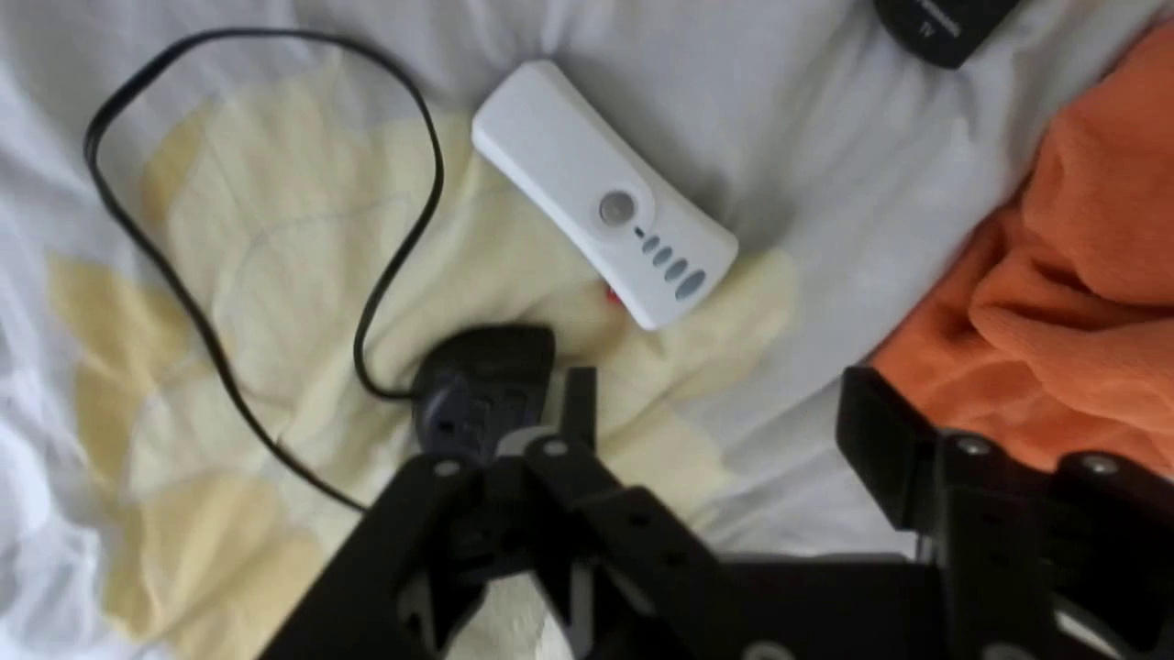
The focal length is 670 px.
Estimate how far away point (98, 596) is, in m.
0.414
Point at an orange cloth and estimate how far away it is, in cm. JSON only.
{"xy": [1029, 354], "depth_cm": 27.5}
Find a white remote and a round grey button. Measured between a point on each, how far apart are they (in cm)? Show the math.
White remote: pixel (654, 244), depth ≈ 29.4 cm
Round grey button: pixel (617, 207), depth ≈ 28.7 cm
Difference in the image plane ≈ 2.2 cm
Depth difference = 29.4 - 28.7 = 0.7 cm
Total distance = √(difference in the image plane² + depth difference²) = √(2.2² + 0.7²) = 2.3 cm
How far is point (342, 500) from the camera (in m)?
0.383
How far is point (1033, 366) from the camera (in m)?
0.272
